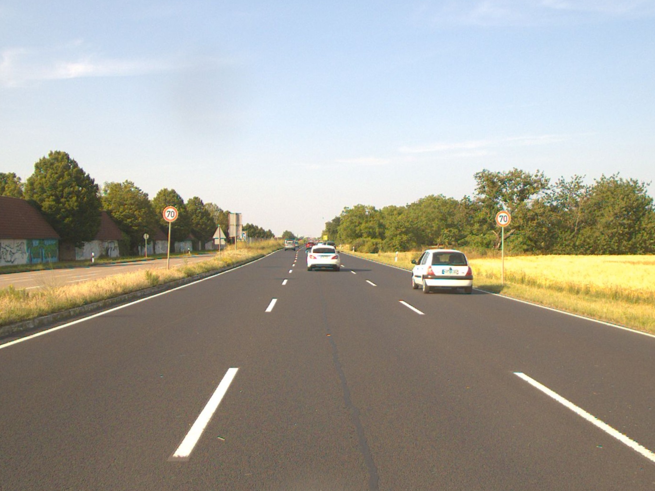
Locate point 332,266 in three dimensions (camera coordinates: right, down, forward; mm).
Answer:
(253, 1140, 42780)

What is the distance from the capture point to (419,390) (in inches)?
324

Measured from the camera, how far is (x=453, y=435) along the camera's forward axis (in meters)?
6.27

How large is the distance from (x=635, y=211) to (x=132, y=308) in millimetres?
62954

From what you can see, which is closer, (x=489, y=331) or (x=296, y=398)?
(x=296, y=398)

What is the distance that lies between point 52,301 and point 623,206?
212ft

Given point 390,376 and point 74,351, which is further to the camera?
point 74,351

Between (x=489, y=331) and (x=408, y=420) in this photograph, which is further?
(x=489, y=331)

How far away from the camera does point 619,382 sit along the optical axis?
877 cm

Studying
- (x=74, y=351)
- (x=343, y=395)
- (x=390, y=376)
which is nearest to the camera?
(x=343, y=395)

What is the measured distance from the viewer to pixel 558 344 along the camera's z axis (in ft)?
40.0

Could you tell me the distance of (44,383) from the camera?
8.50 m

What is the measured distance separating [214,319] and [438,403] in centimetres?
854

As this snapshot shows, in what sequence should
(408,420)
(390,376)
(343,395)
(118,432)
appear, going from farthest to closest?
(390,376), (343,395), (408,420), (118,432)

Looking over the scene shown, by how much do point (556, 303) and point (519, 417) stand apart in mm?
13437

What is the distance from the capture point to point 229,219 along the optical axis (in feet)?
255

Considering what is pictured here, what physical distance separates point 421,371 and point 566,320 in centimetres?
775

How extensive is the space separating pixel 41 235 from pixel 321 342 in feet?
241

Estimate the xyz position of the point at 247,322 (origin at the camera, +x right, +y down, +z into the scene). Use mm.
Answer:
(-1550, 1421, 14785)

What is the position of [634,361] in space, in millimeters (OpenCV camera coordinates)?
(4172, 1507, 10399)

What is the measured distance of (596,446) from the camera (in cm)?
591

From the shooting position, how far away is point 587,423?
22.0 feet

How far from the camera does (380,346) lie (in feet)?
38.2
